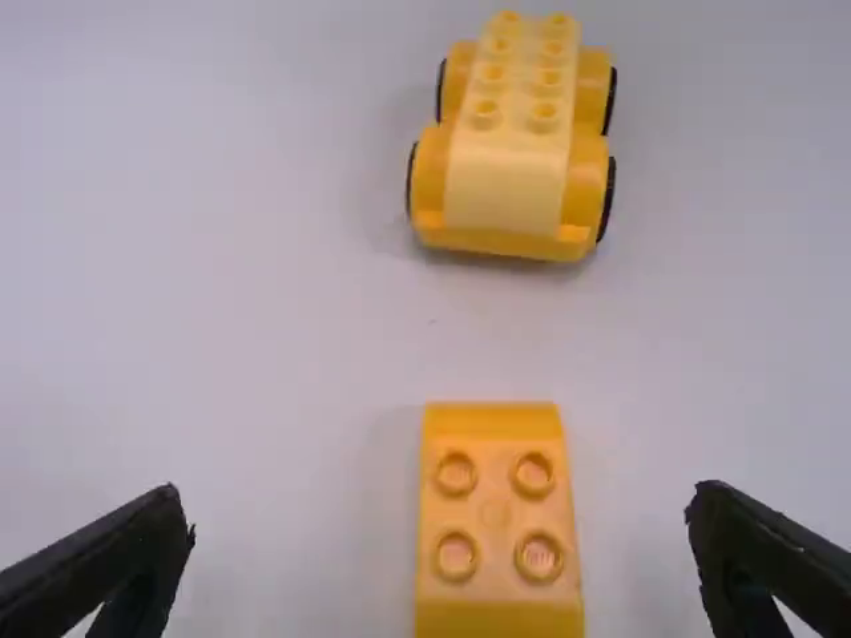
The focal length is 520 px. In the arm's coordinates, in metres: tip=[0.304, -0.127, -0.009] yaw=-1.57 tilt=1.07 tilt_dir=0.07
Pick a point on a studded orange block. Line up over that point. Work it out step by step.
Studded orange block: pixel (495, 511)
Going straight down, the gripper lands at: (444, 522)
Offset right in the picture ≈ 0.011 m
Offset up in the picture ≈ 0.002 m
Picture right, in the arm's axes = (cos(yaw), sin(yaw)) = (cos(-1.57), sin(-1.57)) = (0.001, -1.000)
Picture up, in the arm's axes = (-sin(yaw), cos(yaw)) = (1.000, 0.001)
Move = offset right * picture right + offset up * picture up = 0.011 * (0.001, -1.000) + 0.002 * (1.000, 0.001) = (0.002, -0.011) m
Goal = tip + move = (0.304, -0.127) + (0.002, -0.011) = (0.306, -0.138) m
Length of the move = sqrt(0.002^2 + (-0.011)^2) = 0.011 m
Lined up to begin with (within 0.02 m)? 0.011 < 0.02, so yes
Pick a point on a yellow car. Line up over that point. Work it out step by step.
Yellow car: pixel (512, 165)
Going straight down, the gripper lands at: (444, 522)
Offset right in the picture ≈ 0.021 m
Offset up in the picture ≈ 0.088 m
Picture right, in the arm's axes = (cos(yaw), sin(yaw)) = (cos(-1.57), sin(-1.57)) = (0.001, -1.000)
Picture up, in the arm's axes = (-sin(yaw), cos(yaw)) = (1.000, 0.001)
Move = offset right * picture right + offset up * picture up = 0.021 * (0.001, -1.000) + 0.088 * (1.000, 0.001) = (0.088, -0.021) m
Goal = tip + move = (0.304, -0.127) + (0.088, -0.021) = (0.392, -0.148) m
Length of the move = sqrt(0.088^2 + (-0.021)^2) = 0.090 m
Lined up to begin with (within 0.02 m)? 0.090 >= 0.02, so no
